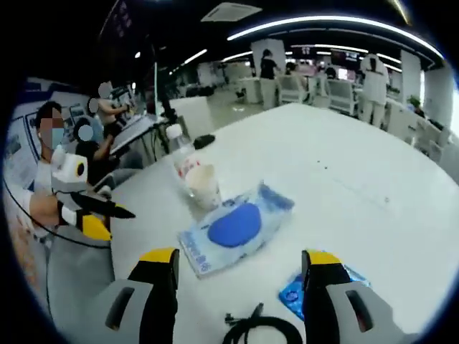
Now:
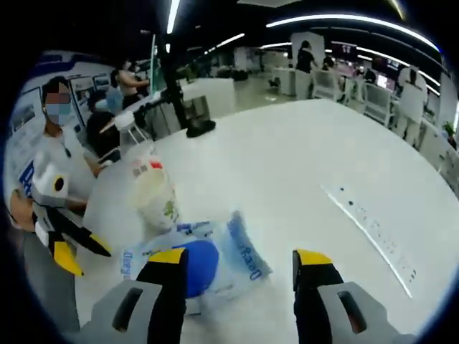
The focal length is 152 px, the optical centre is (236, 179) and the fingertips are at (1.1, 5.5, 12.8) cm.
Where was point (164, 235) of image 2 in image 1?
[214, 211]
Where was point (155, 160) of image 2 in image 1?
[197, 159]
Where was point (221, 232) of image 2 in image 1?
[255, 198]
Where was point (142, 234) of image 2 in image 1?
[192, 218]
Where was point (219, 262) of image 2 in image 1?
[261, 213]
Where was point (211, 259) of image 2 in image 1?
[255, 214]
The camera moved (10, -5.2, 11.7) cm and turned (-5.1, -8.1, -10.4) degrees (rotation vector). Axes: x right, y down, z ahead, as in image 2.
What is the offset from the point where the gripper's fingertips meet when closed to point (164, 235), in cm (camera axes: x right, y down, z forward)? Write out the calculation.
Match in image 1: (214, 211)
Lens distortion: too large to triangulate
Depth by eye ~ 20.3 cm
Right of the camera ~ -11.1 cm
Down from the camera ~ 8.6 cm
From the fingertips = (right, down, depth) - fingertips = (-11.1, 8.6, 20.3) - (1.1, 5.5, 12.8) = (-12.2, 3.1, 7.5) cm
Between the fingers? no
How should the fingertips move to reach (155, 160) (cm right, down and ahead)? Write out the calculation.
Match in image 1: (197, 159)
Lens distortion: too large to triangulate
Depth by eye ~ 21.7 cm
Right of the camera ~ -13.0 cm
Down from the camera ~ -3.0 cm
From the fingertips = (right, down, depth) - fingertips = (-13.0, -3.0, 21.7) - (1.1, 5.5, 12.8) = (-14.1, -8.5, 8.9) cm
Between the fingers? no
